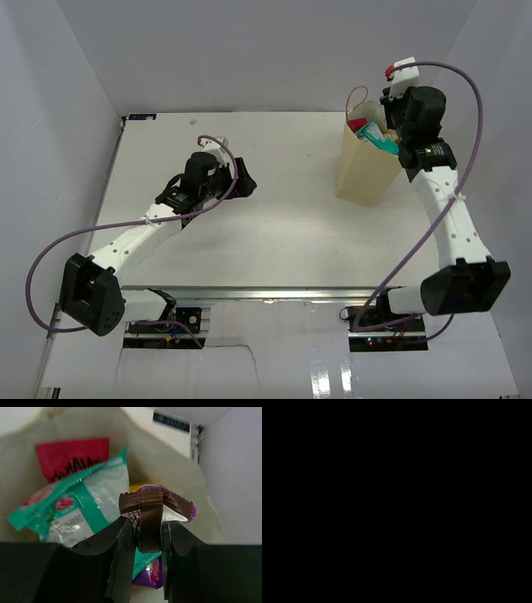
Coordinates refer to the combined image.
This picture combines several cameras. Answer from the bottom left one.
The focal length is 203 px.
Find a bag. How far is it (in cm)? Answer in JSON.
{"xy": [165, 447], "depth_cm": 21.4}
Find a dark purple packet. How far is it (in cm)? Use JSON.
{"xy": [153, 505], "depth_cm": 11.6}
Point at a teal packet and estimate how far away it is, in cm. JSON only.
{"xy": [77, 506], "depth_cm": 20.1}
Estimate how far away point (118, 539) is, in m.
0.082
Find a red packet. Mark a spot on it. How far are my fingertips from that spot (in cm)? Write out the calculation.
Where the fingertips would meet: pixel (149, 508), depth ~ 14.9 cm
Red packet: pixel (70, 458), depth ~ 21.3 cm
Ahead = object depth - fingertip depth = 21.3 - 14.9 = 6.4 cm
Right of the fingertips ~ -8.6 cm
Down from the fingertips ~ -4.6 cm
Straight-line distance = sqrt(ahead**2 + right**2 + down**2) = sqrt(6.4**2 + (-8.6)**2 + (-4.6)**2) = 11.7 cm
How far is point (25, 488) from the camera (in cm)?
18.0
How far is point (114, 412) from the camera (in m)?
0.186
